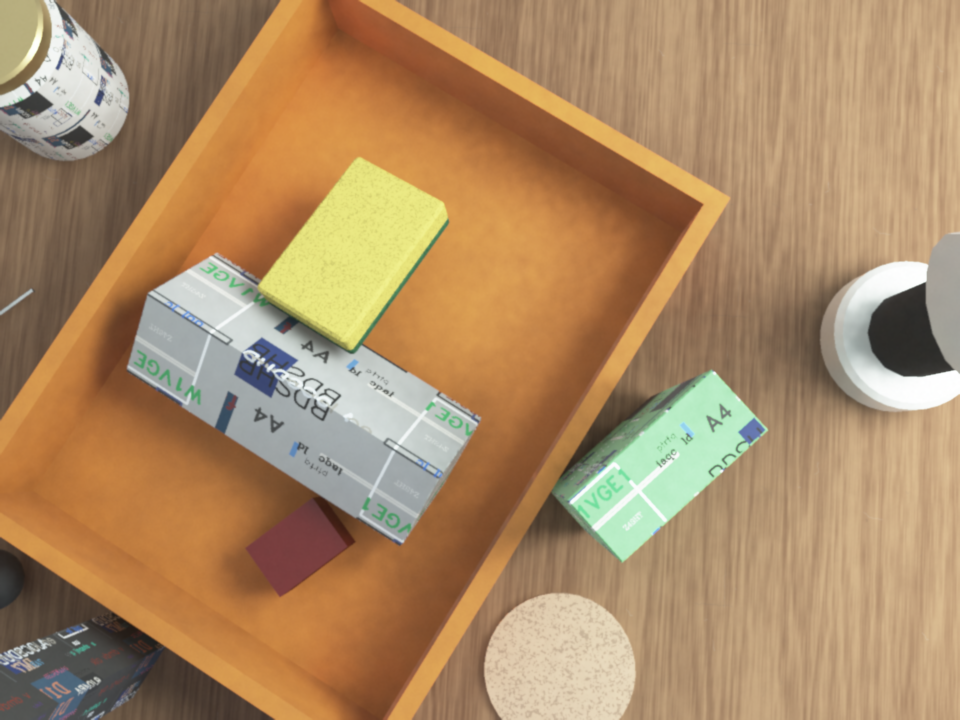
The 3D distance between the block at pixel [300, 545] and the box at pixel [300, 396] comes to 106 millimeters.
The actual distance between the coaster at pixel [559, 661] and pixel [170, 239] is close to 369 millimeters.
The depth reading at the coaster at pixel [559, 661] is 616 millimeters.
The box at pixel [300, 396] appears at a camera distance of 549 millimeters.
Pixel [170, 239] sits 613 millimeters from the camera.
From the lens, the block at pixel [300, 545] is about 595 millimeters away.
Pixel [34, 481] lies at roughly 631 millimeters from the camera.
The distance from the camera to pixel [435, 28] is 589 millimeters.
